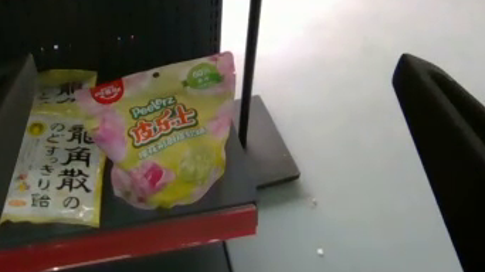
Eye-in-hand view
> Does the snack bags measure wider than 40 cm across?
No.
> Can you tell how far the snack bags is from the camera?
54.3 cm.
